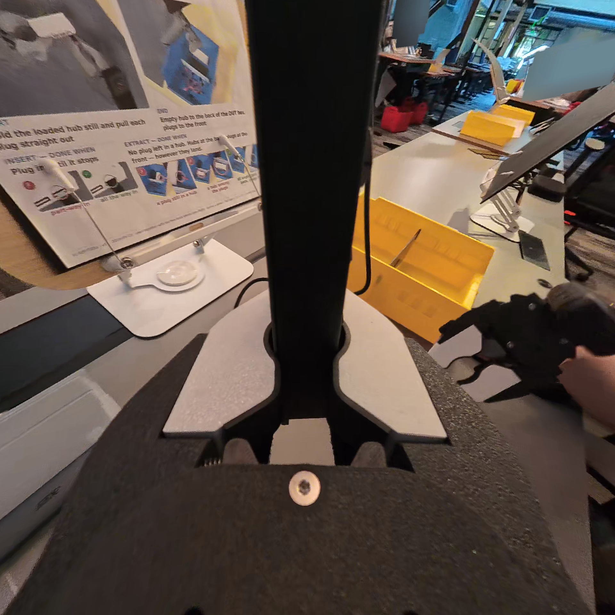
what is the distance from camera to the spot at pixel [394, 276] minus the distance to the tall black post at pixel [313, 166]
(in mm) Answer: 347
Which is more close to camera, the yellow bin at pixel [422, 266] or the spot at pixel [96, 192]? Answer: spot at pixel [96, 192]
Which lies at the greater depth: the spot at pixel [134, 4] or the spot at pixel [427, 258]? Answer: spot at pixel [427, 258]
